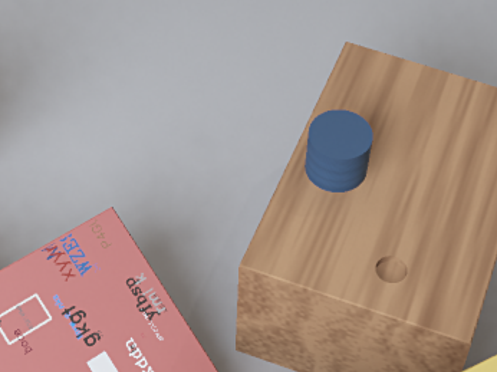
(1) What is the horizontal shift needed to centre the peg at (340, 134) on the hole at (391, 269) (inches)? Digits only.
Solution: 1.7
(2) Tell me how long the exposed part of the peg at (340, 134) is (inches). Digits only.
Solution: 0.7
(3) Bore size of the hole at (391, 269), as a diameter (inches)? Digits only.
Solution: 0.4
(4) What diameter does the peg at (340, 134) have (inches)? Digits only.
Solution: 0.8
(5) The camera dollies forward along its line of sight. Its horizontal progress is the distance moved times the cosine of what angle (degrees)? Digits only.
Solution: 53
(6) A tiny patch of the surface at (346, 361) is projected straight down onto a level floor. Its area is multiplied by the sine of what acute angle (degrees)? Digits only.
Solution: 0
